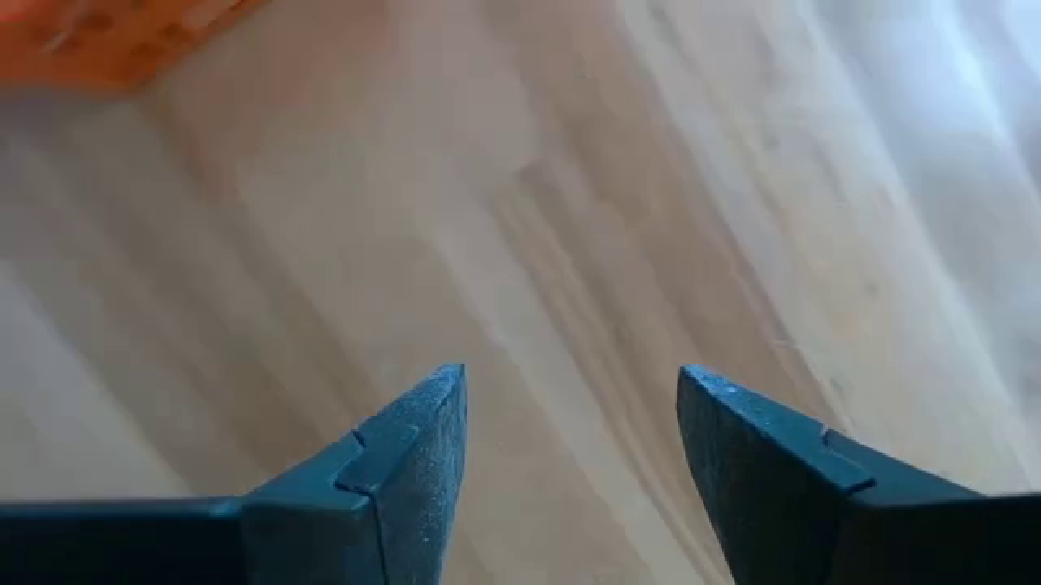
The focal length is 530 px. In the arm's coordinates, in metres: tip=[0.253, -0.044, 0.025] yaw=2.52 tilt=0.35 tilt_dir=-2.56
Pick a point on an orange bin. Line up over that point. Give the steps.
Orange bin: at (95, 46)
Going straight down, the gripper lands at: (547, 354)
Gap right in the image ≈ -0.092 m
Gap up in the image ≈ 0.065 m
Image right, in the arm's axes = (cos(yaw), sin(yaw)) = (cos(2.52), sin(2.52)) = (-0.813, 0.582)
Image up, in the arm's axes = (-sin(yaw), cos(yaw)) = (-0.582, -0.813)
Move = gap right * image right + gap up * image up = -0.092 * (-0.813, 0.582) + 0.065 * (-0.582, -0.813) = (0.037, -0.106) m
Goal = tip + move = (0.253, -0.044) + (0.037, -0.106) = (0.290, -0.150) m
Distance to move = sqrt(0.037^2 + (-0.106)^2) = 0.112 m
Already lined up (within 0.02 m)? 0.112 >= 0.02, so no
